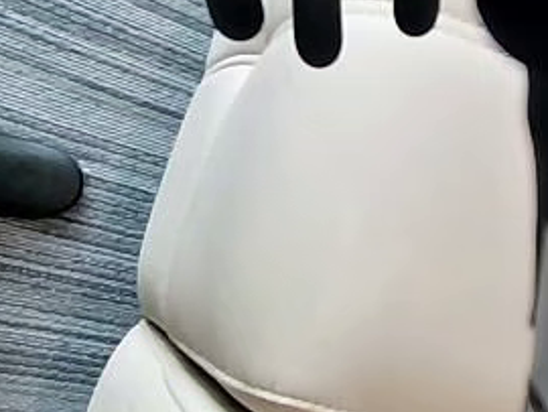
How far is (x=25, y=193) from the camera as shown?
56.0 cm

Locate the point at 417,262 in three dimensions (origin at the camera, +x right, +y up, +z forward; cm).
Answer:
(6.4, -2.5, 26.8)

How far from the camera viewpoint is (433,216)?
26.9 centimetres

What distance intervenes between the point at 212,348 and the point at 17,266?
323mm

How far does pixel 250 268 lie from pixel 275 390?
0.186 ft

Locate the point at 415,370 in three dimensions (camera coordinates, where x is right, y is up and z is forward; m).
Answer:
(0.063, -0.072, 0.269)

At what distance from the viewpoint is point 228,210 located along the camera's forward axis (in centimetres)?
33.8

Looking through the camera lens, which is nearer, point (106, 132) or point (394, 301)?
point (394, 301)

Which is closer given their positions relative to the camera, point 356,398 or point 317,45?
point 317,45

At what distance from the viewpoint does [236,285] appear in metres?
0.311

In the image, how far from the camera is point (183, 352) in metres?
0.369

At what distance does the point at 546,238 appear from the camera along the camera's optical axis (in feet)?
0.222

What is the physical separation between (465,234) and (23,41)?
46.1 centimetres

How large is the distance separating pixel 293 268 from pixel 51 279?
37.0 cm

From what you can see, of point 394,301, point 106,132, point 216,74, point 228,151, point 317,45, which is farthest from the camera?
point 106,132

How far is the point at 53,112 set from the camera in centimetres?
58.6

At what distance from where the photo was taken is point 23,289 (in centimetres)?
58.7

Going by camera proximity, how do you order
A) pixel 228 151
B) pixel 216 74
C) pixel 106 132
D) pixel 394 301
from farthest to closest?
pixel 106 132 > pixel 216 74 > pixel 228 151 > pixel 394 301

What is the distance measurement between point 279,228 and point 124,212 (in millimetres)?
344

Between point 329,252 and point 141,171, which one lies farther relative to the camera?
point 141,171

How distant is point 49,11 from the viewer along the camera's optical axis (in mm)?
583

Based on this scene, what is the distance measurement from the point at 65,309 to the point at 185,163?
21.4 centimetres

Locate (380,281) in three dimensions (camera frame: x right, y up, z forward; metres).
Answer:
(0.048, -0.033, 0.269)
